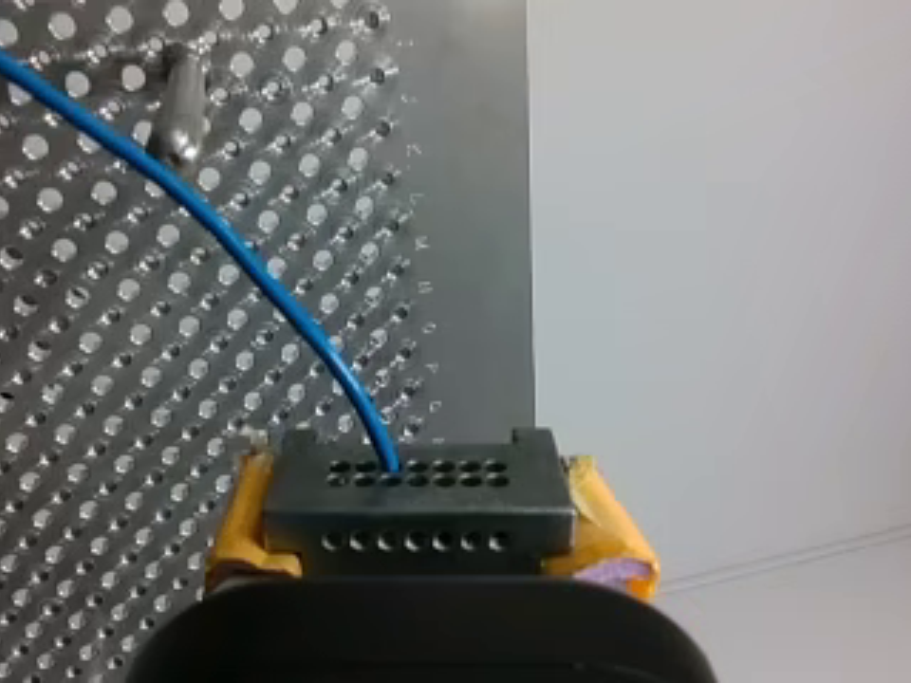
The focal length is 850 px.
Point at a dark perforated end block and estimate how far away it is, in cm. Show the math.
Location: (471, 513)
Opposite edges: (266, 502), (570, 502)
Size in pixels = 570 - 266 = 304 px
Physical size ~ 4.0 cm
Depth = focal length * physical size / size in pixels = 850 * 4.0 / 304 = 11.2 cm
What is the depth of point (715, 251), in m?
1.17
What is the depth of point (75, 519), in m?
0.39
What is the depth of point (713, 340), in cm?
123.6
